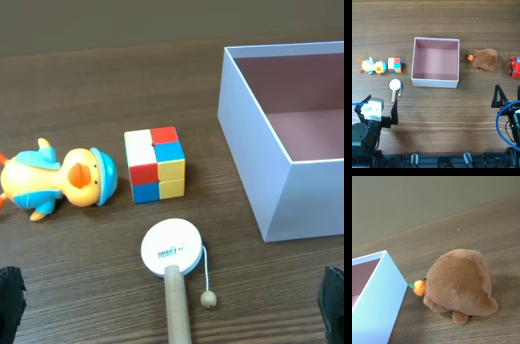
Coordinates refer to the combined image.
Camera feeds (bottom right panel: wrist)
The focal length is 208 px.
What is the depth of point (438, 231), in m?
0.568
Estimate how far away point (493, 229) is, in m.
0.470
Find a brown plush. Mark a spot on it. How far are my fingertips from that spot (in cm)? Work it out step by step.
Where the fingertips would meet: pixel (434, 308), depth ≈ 9.5 cm
Brown plush: pixel (460, 287), depth ≈ 26.7 cm
Ahead = object depth - fingertip depth = 26.7 - 9.5 = 17.2 cm
Right of the fingertips ≈ 3.3 cm
Down from the fingertips ≈ 3.6 cm
Distance = sqrt(ahead^2 + right^2 + down^2) = sqrt(17.2^2 + 3.3^2 + 3.6^2) = 17.9 cm
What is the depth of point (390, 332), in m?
0.324
